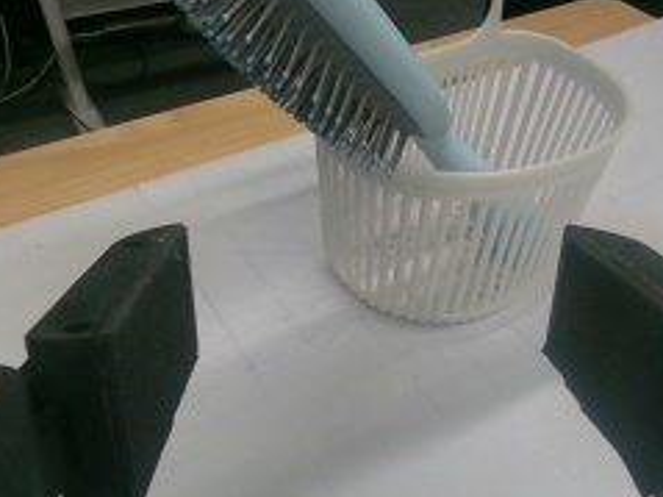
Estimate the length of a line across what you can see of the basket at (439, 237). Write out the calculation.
Actual size ≈ 15.5 cm
Edge pixels: (353, 289), (595, 66)
Size in pixels = √((595 − 353)² + (289 − 66)²) = 329 px
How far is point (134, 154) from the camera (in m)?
0.41
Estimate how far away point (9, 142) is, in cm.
147.1
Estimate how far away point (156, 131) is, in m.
0.42
